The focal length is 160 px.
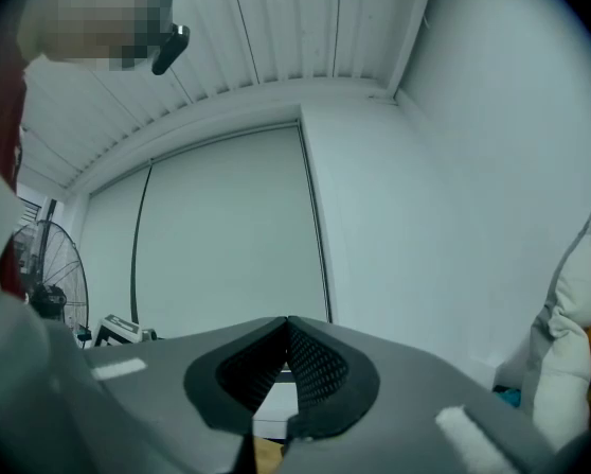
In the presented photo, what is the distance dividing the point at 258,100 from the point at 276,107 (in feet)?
0.624

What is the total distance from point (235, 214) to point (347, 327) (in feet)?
3.451

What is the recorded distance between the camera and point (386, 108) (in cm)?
115.5

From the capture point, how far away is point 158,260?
1.097 metres

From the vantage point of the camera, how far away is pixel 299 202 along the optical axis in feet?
3.825

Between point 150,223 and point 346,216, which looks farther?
point 150,223

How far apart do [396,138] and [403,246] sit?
0.882 meters

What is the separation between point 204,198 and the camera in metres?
1.215

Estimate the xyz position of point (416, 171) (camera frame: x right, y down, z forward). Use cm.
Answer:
(87.7, -47.0, 96.2)

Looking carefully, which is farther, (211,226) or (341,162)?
(211,226)

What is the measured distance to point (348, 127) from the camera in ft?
3.568

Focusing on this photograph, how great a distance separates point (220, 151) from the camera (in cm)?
134.7

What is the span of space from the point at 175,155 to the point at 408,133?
90.88 inches

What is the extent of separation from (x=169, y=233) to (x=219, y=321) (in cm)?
85.8

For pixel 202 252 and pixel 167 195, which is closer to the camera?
pixel 202 252

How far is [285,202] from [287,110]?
0.908 m

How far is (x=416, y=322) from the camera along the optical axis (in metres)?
0.721

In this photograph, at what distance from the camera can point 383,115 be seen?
3.705 ft

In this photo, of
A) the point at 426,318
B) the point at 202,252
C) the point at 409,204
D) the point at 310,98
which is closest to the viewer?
the point at 426,318

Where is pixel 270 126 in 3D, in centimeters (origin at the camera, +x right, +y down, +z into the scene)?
(-23.0, -107.4, 136.5)

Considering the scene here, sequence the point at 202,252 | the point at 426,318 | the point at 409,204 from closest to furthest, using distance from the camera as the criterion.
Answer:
the point at 426,318 → the point at 409,204 → the point at 202,252

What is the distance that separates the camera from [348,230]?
878mm

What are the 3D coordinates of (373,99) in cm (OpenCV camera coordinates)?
(77.1, -132.6, 119.0)
